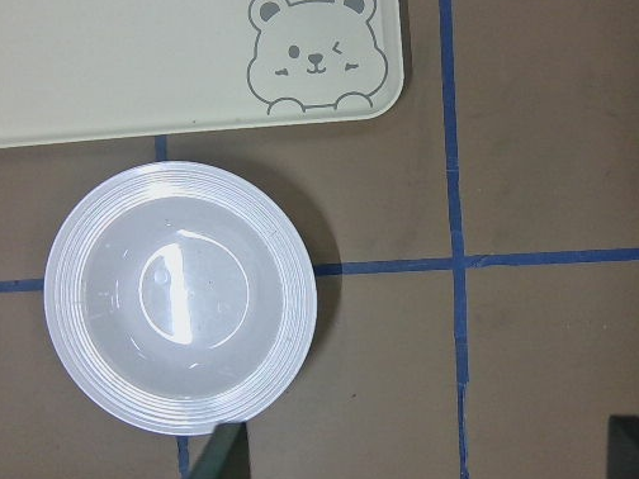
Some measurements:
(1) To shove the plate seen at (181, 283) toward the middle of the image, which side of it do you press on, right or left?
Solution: Left
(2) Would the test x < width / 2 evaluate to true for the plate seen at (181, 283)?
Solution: Yes
